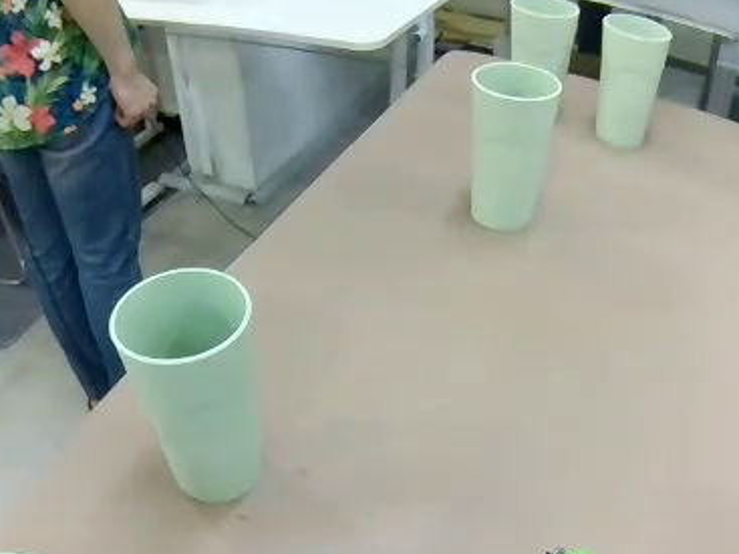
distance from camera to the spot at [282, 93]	98.7 inches
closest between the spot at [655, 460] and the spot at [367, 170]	The spot at [655, 460]
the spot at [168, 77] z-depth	104.7 inches
